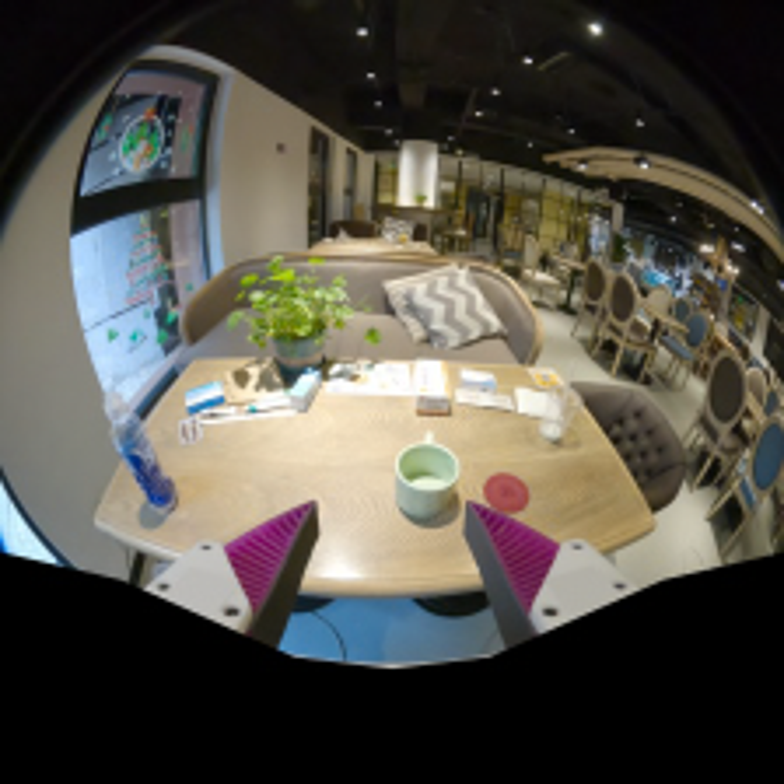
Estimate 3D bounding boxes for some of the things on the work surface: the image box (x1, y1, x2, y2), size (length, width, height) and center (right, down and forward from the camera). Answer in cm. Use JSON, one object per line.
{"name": "light green mug", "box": [396, 430, 458, 518], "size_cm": [11.3, 10.2, 8.4], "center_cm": [5.6, 14.4, 48.4]}

